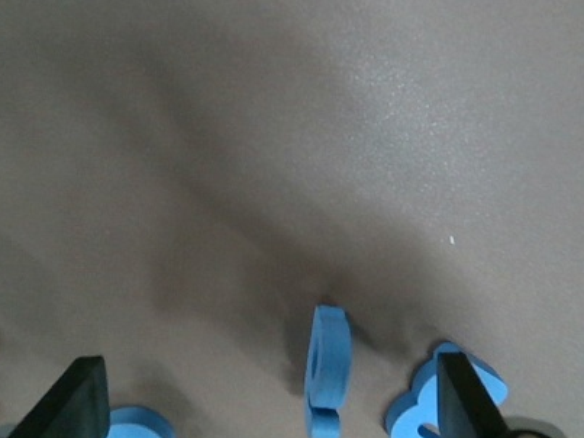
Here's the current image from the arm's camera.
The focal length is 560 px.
Q: Is the blue letter @ (325, 373) on the left or right of the gripper as seen in the photo?
(A) right
(B) left
A: A
